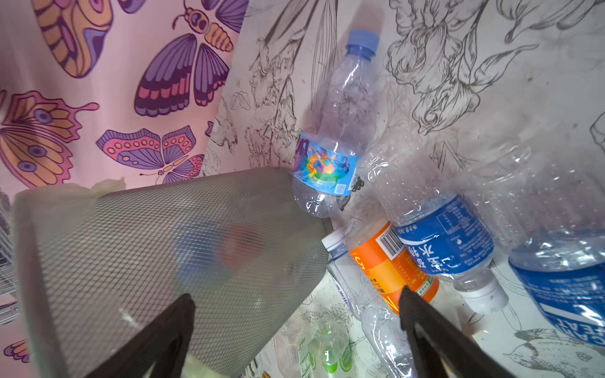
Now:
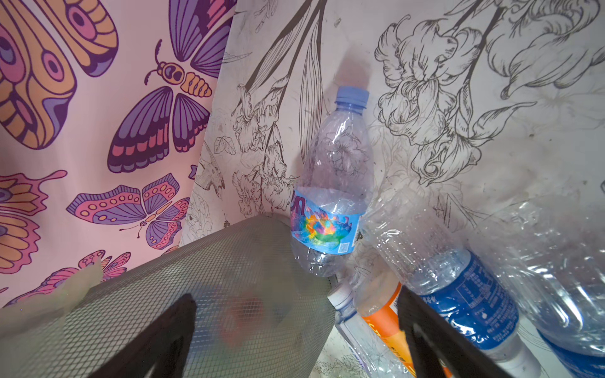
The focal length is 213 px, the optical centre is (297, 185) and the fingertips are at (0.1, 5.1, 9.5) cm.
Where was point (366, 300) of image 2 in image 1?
[354, 236]
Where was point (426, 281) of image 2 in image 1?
[410, 211]
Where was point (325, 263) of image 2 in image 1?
[322, 202]
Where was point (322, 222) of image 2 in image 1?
[322, 161]
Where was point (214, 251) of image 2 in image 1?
[222, 184]
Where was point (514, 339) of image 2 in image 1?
[485, 271]
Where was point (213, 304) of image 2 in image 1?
[217, 229]
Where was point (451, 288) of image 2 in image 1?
[432, 216]
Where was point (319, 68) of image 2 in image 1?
[335, 18]
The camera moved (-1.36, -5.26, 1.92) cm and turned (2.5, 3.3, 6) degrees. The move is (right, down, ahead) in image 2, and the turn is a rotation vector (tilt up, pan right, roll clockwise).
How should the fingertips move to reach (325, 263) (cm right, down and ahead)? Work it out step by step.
Same point in image 1: (322, 202)
Lens distortion: small, but non-square pixels can throw off triangulation
Estimated depth ≈ 24.3 cm
Right of the camera ≈ 3.2 cm
Down from the camera ≈ 8.3 cm
From the fingertips = (right, down, depth) - fingertips = (3.2, 8.3, 24.3) - (0.1, 5.1, 9.5) = (3.1, 3.2, 14.8) cm
Between the fingers? no
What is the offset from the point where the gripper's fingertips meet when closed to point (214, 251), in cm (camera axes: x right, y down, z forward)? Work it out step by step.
Same point in image 1: (222, 184)
Lens distortion: small, but non-square pixels can throw off triangulation
Estimated depth ≈ 24.3 cm
Right of the camera ≈ -9.4 cm
Down from the camera ≈ 7.1 cm
From the fingertips = (right, down, depth) - fingertips = (-9.4, 7.1, 24.3) - (0.1, 5.1, 9.5) = (-9.5, 2.0, 14.8) cm
Between the fingers? no
